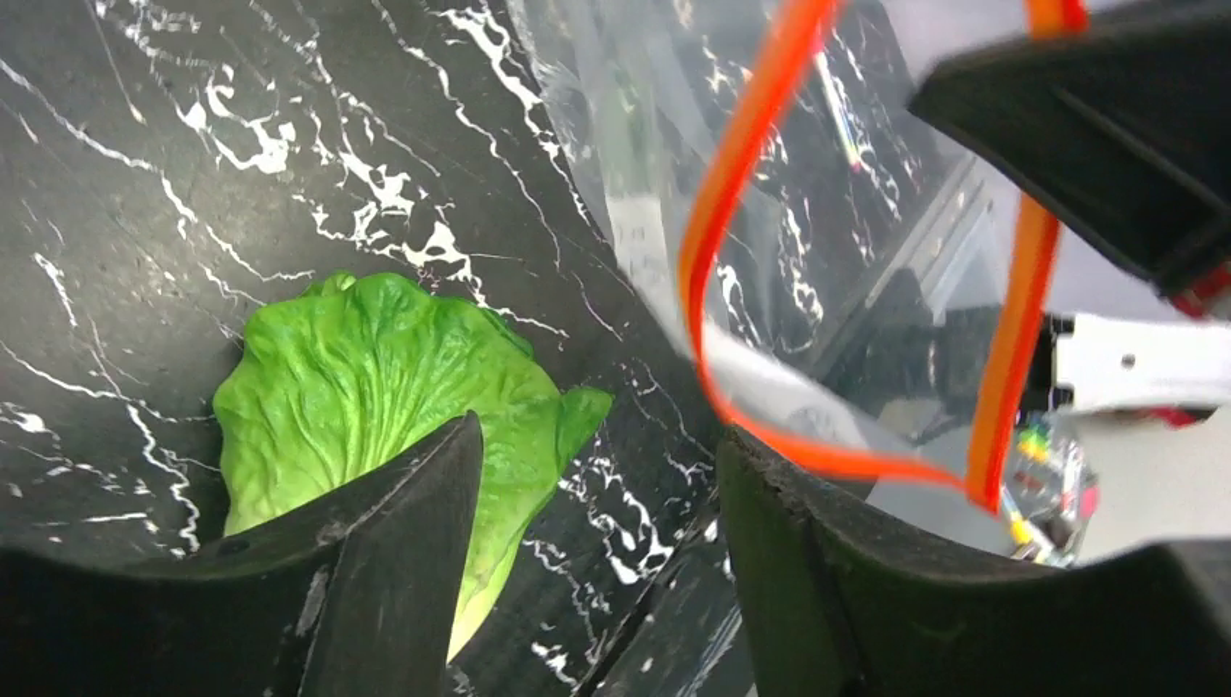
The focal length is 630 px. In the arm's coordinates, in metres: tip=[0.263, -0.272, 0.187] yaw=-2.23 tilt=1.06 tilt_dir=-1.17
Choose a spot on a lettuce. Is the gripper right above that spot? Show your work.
Lettuce: pixel (378, 359)
Where the gripper would land: (424, 405)
Offset right in the picture ≈ -0.012 m
Offset up in the picture ≈ 0.016 m
Picture right, in the arm's axes = (cos(yaw), sin(yaw)) = (cos(-2.23), sin(-2.23)) = (-0.612, -0.790)
Picture up, in the arm's axes = (-sin(yaw), cos(yaw)) = (0.790, -0.612)
Move = offset right × picture right + offset up × picture up = -0.012 × (-0.612, -0.790) + 0.016 × (0.790, -0.612) = (0.020, 0.000) m
Target = tip + move = (0.263, -0.272) + (0.020, 0.000) = (0.283, -0.272) m
Length of the move = √(0.020² + 0.000²) = 0.02000 m
Lined up (within 0.02 m)? 0.02000 ≥ 0.02, so no
